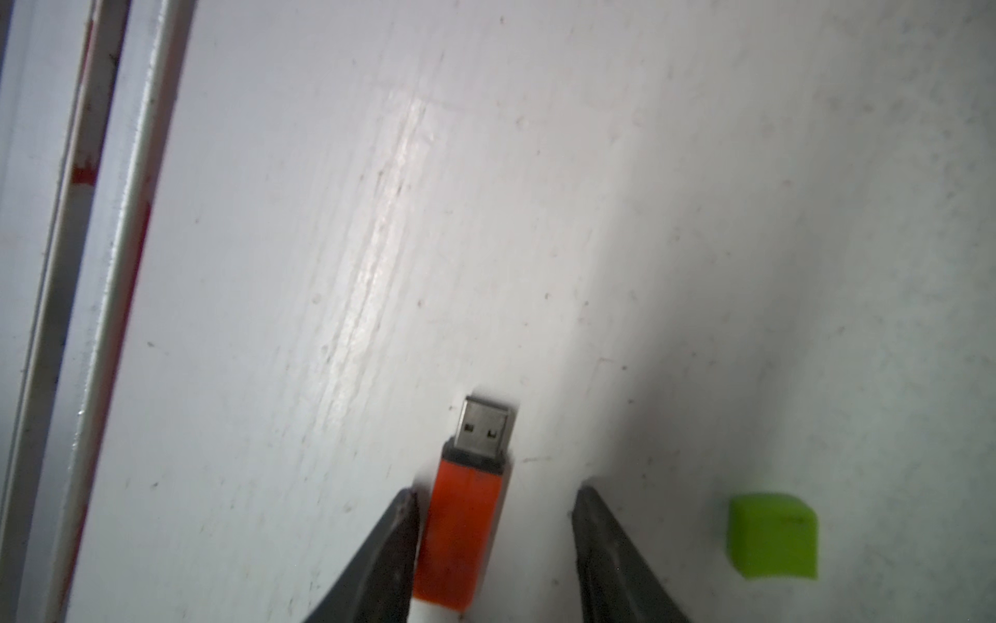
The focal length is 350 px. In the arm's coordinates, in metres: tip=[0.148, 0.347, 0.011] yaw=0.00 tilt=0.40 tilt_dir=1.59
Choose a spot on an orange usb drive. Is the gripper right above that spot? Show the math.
Orange usb drive: at (464, 529)
Spot straight below the gripper: (496, 508)
Error right in the picture ≈ -0.008 m
Error up in the picture ≈ -0.003 m
Picture right, in the arm's axes = (cos(yaw), sin(yaw)) = (cos(0.00), sin(0.00)) = (1.000, 0.000)
Picture up, in the arm's axes = (-sin(yaw), cos(yaw)) = (0.000, 1.000)
Move = error right × picture right + error up × picture up = -0.008 × (1.000, 0.000) + (-0.003) × (0.000, 1.000) = (-0.008, -0.003) m
Goal = tip + move = (0.148, 0.347) + (-0.008, -0.003) = (0.140, 0.344) m
Distance to move = √((-0.008)² + (-0.003)²) = 0.009 m
Lined up (within 0.02 m)? 0.009 < 0.02, so yes
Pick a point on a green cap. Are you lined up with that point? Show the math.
Green cap: at (771, 536)
Spot straight below the gripper: (496, 508)
Error right in the picture ≈ 0.070 m
Error up in the picture ≈ -0.003 m
Picture right, in the arm's axes = (cos(yaw), sin(yaw)) = (cos(0.00), sin(0.00)) = (1.000, 0.000)
Picture up, in the arm's axes = (-sin(yaw), cos(yaw)) = (0.000, 1.000)
Move = error right × picture right + error up × picture up = 0.070 × (1.000, 0.000) + (-0.003) × (0.000, 1.000) = (0.070, -0.003) m
Goal = tip + move = (0.148, 0.347) + (0.070, -0.003) = (0.218, 0.344) m
Distance to move = √(0.070² + (-0.003)²) = 0.070 m
Lined up (within 0.02 m)? 0.070 ≥ 0.02, so no
